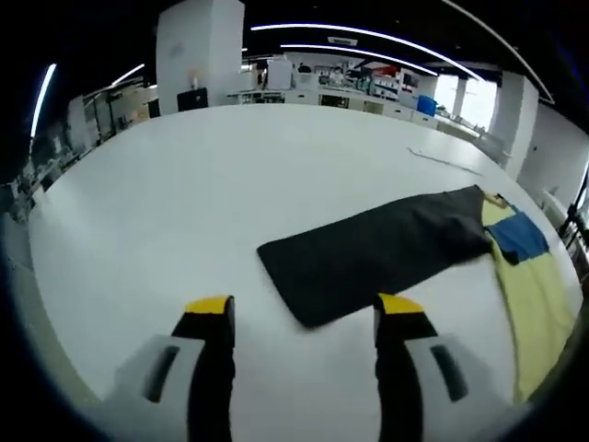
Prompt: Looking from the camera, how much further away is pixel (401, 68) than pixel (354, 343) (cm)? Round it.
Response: Just about 432 cm.

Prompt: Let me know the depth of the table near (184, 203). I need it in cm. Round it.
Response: Approximately 23 cm.

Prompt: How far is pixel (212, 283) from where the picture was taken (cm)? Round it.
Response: I'd estimate 15 cm.

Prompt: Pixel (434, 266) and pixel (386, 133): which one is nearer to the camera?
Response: pixel (434, 266)

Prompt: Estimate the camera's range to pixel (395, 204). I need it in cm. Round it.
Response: The camera is 24 cm from pixel (395, 204).

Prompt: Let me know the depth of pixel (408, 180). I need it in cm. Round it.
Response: 30 cm, roughly.

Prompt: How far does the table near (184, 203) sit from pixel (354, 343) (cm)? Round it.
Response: Just about 25 cm.

